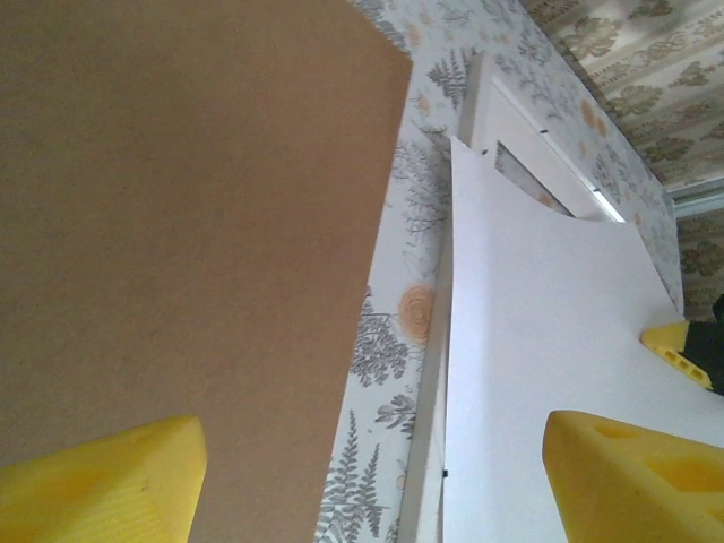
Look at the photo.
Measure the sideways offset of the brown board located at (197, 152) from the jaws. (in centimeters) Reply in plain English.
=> That's 8.4 cm left.
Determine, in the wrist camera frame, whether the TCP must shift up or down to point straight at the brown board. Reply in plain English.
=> Go up.
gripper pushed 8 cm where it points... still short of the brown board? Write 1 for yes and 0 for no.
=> 1
